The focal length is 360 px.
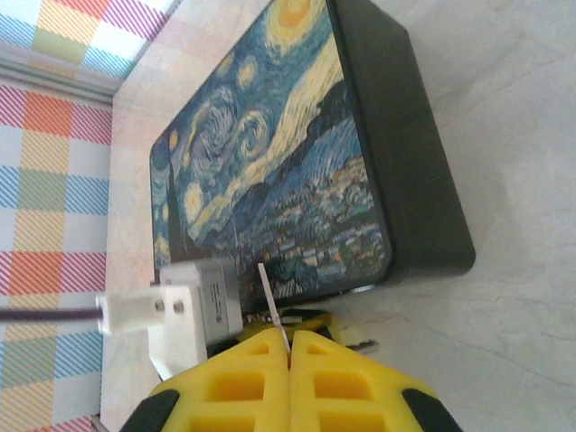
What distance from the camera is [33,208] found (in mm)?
733

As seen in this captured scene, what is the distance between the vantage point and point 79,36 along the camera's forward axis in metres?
0.659

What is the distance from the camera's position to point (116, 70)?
759mm

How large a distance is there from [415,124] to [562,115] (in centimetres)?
6.6

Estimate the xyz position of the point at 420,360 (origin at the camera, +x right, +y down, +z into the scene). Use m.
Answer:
(0.079, 0.087, 0.213)

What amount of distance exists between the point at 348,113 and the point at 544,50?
0.109 meters

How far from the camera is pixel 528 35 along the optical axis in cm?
18.4

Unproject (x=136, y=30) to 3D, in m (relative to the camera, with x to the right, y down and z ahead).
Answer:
(-0.278, -0.340, 0.642)

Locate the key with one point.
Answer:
(269, 295)

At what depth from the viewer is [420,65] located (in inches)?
9.00

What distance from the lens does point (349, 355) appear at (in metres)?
0.075

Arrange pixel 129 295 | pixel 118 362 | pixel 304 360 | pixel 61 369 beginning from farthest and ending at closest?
pixel 61 369 → pixel 118 362 → pixel 129 295 → pixel 304 360

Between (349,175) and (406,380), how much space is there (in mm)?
102

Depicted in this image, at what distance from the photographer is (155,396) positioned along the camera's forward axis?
62 mm

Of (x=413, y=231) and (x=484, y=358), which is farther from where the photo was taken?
(x=484, y=358)

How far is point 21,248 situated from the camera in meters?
0.711

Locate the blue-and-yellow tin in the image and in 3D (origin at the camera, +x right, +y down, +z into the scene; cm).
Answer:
[288, 162], at (0.0, -2.8, 18.7)

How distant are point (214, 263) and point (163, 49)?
0.542 meters

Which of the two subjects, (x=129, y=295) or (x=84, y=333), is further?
(x=84, y=333)
